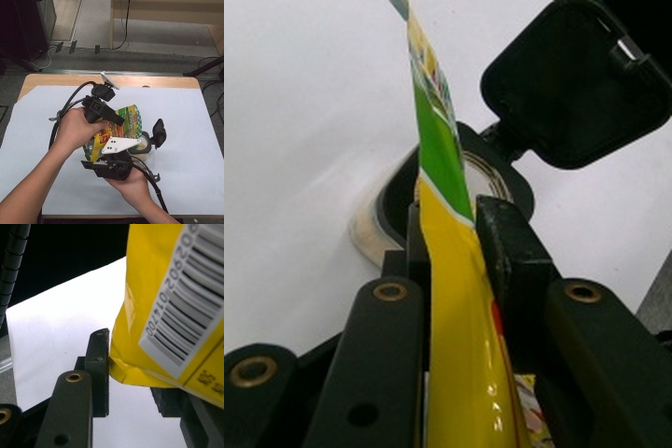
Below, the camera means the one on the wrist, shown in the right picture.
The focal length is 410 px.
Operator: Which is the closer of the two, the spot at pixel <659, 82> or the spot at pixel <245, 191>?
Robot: The spot at pixel <659, 82>
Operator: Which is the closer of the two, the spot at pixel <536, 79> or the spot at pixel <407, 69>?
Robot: The spot at pixel <536, 79>
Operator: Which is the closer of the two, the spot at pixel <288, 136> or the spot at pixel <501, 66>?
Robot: The spot at pixel <501, 66>
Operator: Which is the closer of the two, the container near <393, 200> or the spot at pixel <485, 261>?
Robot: The spot at pixel <485, 261>
